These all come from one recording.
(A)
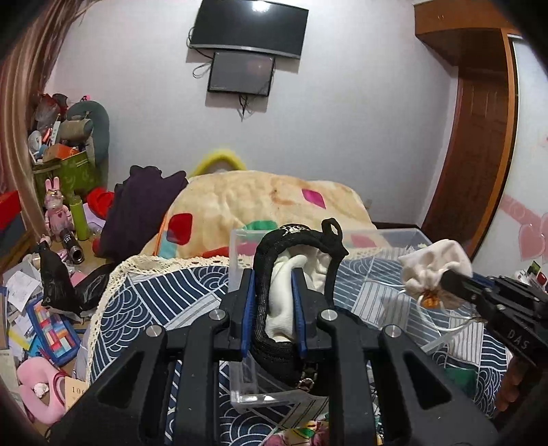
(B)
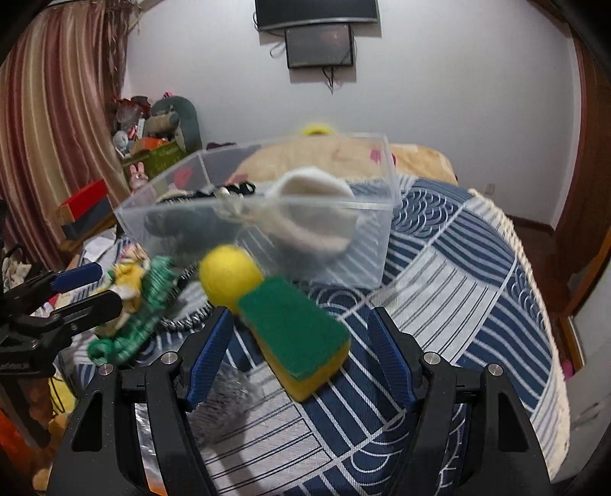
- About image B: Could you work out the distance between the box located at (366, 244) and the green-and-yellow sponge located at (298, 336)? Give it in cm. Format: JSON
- {"answer_cm": 6.8}
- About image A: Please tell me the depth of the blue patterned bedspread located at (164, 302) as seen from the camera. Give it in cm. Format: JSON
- {"answer_cm": 20.6}
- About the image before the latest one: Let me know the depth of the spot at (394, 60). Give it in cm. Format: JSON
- {"answer_cm": 117.2}
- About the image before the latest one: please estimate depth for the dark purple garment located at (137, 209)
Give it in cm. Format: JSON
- {"answer_cm": 52.3}
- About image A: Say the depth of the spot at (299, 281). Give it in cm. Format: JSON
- {"answer_cm": 10.4}
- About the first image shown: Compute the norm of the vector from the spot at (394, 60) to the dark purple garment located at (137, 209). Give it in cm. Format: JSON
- {"answer_cm": 205.7}
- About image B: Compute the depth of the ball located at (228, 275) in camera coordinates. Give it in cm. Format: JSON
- {"answer_cm": 13.7}
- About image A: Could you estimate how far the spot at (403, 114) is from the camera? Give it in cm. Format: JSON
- {"answer_cm": 143.8}
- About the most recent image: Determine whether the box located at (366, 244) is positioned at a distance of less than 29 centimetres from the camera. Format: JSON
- {"answer": true}
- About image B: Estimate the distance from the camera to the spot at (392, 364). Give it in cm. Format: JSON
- {"answer_cm": 8.0}
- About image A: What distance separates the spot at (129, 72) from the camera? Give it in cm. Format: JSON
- {"answer_cm": 92.4}
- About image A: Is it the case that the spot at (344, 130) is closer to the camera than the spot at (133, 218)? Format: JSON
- {"answer": false}
